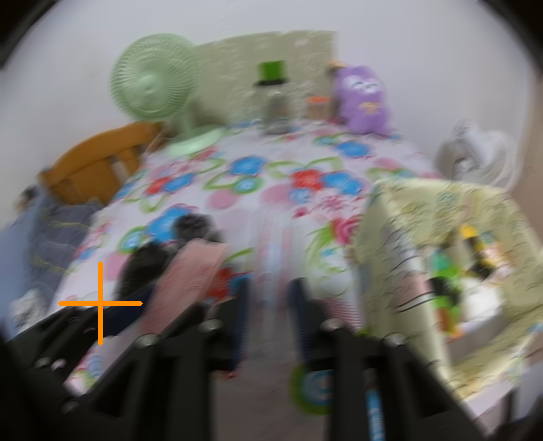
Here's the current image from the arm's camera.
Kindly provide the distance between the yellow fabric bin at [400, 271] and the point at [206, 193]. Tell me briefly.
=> ~0.301m
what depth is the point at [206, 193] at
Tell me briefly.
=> It's roughly 0.327m from the lens.
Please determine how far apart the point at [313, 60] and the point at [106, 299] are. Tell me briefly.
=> Close to 0.687m.
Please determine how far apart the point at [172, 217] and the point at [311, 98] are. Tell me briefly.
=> 0.426m or so.
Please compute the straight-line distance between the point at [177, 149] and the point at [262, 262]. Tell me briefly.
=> Estimated: 0.470m.
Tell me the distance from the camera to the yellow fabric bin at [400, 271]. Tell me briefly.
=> Depth: 0.099m.
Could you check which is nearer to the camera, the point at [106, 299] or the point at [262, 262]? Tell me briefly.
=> That would be the point at [262, 262].
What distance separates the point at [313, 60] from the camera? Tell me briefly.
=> That's 0.419m.
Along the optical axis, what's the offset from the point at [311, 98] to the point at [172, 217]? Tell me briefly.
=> Something like -0.144m.
